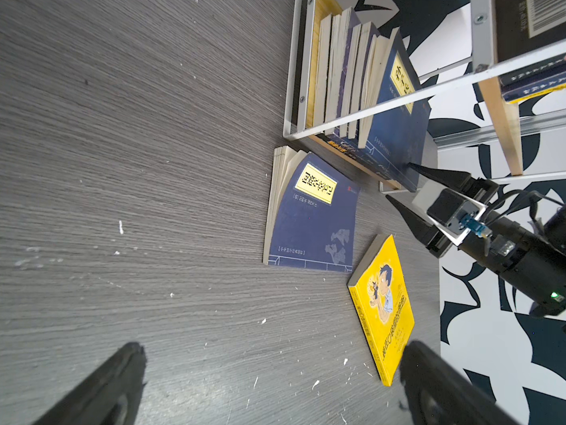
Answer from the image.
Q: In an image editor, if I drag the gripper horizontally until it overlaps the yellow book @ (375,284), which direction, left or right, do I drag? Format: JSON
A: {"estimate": "right"}
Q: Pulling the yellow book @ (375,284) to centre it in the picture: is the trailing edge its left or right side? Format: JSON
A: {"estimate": "right"}
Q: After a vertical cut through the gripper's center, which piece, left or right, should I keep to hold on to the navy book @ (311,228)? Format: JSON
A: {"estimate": "right"}
